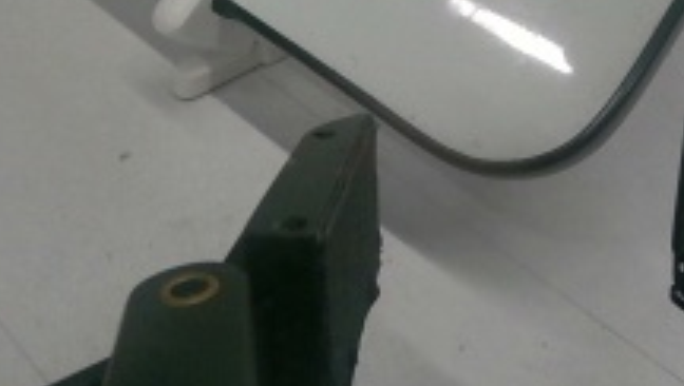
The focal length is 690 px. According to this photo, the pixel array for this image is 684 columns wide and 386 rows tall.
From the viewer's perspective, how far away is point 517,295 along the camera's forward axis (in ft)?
0.543

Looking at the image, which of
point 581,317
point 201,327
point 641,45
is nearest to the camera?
point 201,327

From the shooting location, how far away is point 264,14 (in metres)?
0.187

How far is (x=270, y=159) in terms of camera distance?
19.7 cm

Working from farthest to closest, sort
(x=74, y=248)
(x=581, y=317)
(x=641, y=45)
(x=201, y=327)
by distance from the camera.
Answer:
1. (x=74, y=248)
2. (x=581, y=317)
3. (x=641, y=45)
4. (x=201, y=327)

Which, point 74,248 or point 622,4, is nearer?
point 622,4

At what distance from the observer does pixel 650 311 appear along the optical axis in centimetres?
16.0

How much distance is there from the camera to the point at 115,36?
0.233m

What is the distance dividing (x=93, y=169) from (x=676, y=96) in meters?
0.176

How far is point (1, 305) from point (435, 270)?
0.321 ft

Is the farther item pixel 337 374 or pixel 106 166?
pixel 106 166

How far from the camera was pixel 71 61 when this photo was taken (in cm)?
22.6

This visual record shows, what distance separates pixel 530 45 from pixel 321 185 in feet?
0.282

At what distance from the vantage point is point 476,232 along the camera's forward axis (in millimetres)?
178

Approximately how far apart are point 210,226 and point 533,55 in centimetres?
9.1

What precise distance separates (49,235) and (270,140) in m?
0.059

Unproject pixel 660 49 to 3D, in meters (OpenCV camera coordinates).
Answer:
(0.067, -0.030, 0.134)

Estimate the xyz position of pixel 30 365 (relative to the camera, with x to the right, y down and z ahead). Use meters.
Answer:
(-0.064, 0.036, 0.162)

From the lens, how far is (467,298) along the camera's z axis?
16.6 cm

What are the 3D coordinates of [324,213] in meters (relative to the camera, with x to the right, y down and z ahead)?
(-0.002, 0.002, 0.077)

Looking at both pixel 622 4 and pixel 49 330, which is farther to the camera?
pixel 49 330

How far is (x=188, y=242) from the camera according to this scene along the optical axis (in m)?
0.180

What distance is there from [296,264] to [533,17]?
0.331ft
